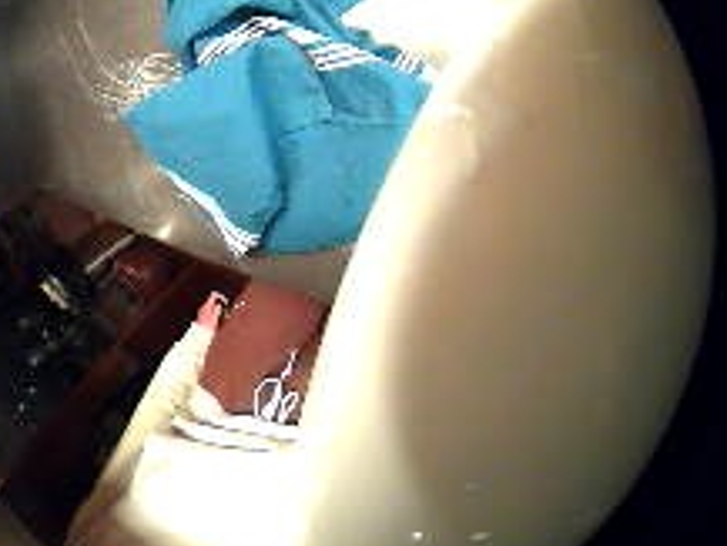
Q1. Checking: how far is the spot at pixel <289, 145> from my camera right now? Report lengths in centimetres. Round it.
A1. I'd say 22 cm.

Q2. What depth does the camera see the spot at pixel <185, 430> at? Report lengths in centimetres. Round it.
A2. The depth is 31 cm.

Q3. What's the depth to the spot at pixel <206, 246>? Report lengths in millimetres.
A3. I'd estimate 354 mm.

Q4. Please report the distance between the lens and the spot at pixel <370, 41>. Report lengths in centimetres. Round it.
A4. I'd say 18 cm.

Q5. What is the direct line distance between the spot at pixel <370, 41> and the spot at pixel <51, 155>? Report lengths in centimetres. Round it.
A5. Approximately 69 cm.

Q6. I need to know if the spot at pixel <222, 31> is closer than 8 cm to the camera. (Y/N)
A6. N

